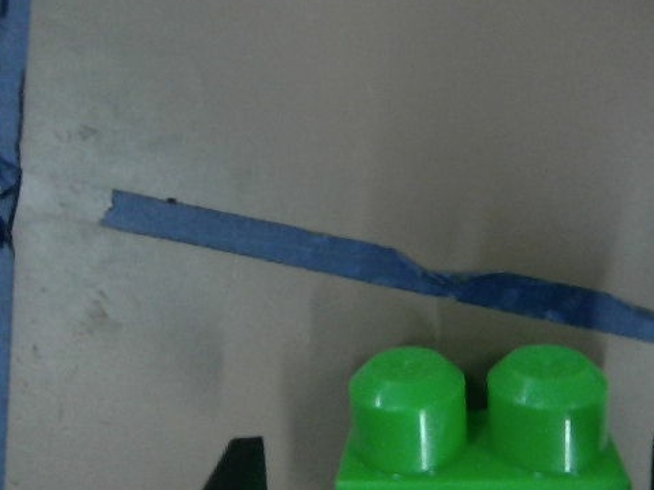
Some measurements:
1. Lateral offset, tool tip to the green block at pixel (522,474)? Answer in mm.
Right 12 millimetres
